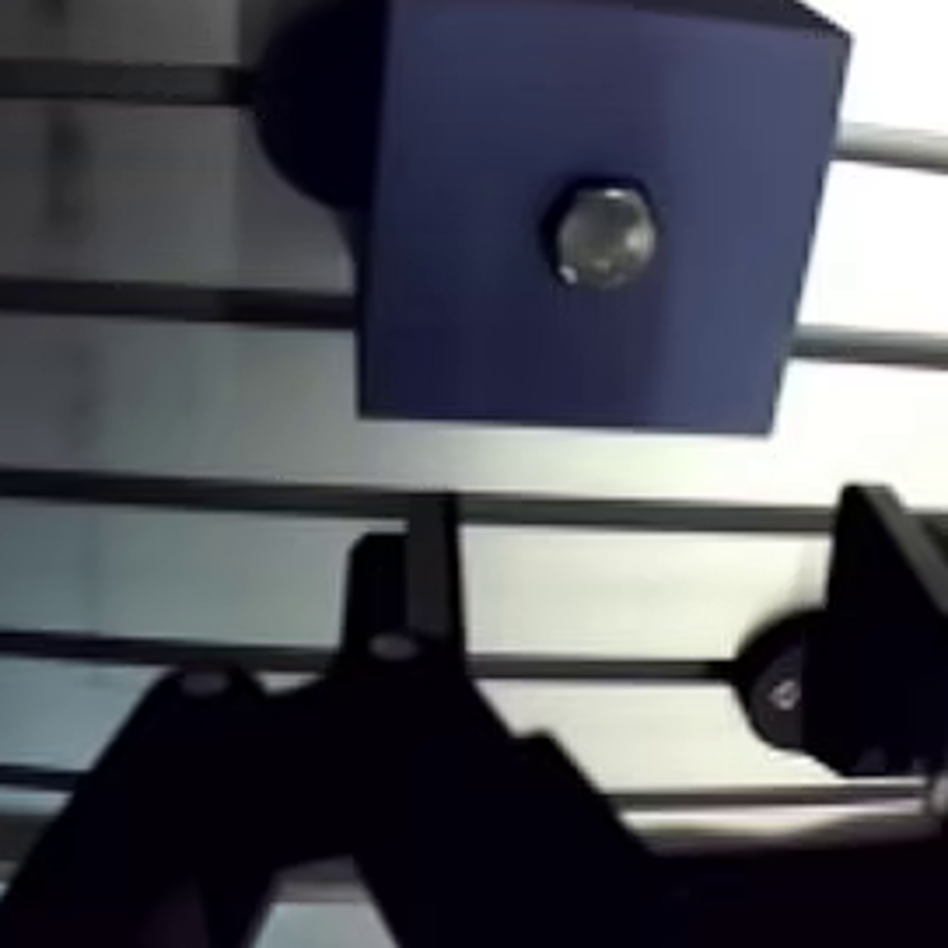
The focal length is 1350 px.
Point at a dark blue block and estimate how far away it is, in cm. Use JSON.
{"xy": [585, 222], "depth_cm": 21.2}
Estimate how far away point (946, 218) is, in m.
0.29
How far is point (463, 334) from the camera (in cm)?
22.3
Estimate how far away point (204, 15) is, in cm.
26.4
